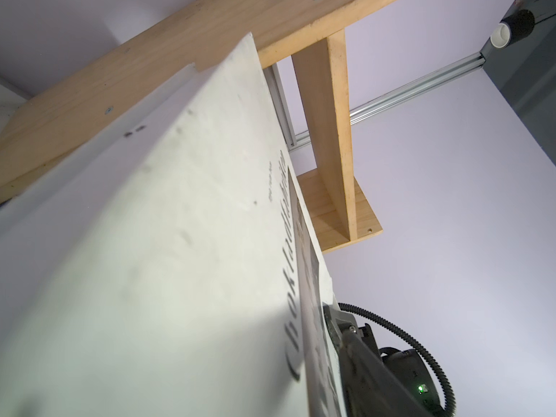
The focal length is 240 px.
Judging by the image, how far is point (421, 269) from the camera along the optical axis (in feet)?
2.113

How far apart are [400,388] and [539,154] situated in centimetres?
85.3

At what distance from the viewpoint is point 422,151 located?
711 millimetres

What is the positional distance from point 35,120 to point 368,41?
61.4 centimetres

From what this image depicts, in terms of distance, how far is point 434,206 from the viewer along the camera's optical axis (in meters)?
0.673

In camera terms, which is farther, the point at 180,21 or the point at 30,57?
the point at 30,57

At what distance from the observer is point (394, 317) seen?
0.632 m

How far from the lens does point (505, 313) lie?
23.21 inches

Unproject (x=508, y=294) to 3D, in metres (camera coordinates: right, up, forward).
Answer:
(0.519, -0.182, 0.596)

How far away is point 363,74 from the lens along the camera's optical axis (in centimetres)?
63.1

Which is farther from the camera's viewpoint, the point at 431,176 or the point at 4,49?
the point at 431,176

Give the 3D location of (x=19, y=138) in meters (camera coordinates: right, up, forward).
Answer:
(-0.312, 0.079, 0.267)

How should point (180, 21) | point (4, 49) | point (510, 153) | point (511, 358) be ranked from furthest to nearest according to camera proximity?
1. point (510, 153)
2. point (511, 358)
3. point (4, 49)
4. point (180, 21)

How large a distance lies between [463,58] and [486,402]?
2.598 ft

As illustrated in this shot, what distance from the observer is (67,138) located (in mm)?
219

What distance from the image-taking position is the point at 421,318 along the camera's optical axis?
62.0 cm

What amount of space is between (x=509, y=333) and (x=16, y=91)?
3.410 ft

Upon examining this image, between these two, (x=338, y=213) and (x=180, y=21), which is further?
(x=338, y=213)

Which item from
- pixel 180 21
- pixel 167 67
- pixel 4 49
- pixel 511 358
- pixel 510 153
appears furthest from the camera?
pixel 510 153

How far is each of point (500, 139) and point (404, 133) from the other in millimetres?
220

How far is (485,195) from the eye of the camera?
2.142 ft

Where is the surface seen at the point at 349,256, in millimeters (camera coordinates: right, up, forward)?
(193, -125, 688)

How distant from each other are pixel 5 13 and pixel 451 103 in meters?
0.946
